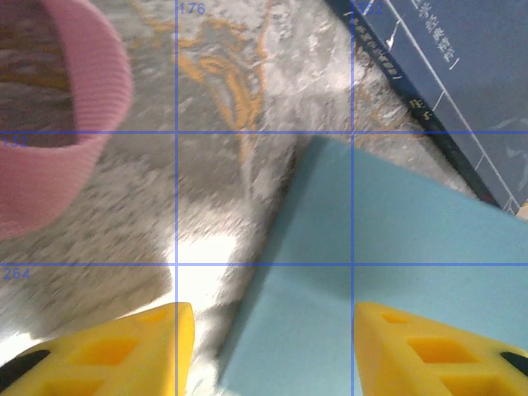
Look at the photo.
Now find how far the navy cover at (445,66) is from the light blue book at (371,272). 0.08 meters
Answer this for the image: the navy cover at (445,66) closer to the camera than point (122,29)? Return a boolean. false
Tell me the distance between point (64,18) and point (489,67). 0.14 meters
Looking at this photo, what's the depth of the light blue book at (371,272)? 0.10 meters
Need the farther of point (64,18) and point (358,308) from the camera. point (358,308)
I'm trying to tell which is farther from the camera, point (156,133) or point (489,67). point (489,67)
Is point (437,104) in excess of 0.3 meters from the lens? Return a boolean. false
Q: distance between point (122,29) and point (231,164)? 0.04 meters
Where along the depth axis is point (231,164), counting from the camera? 0.10 meters
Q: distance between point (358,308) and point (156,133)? 0.07 meters
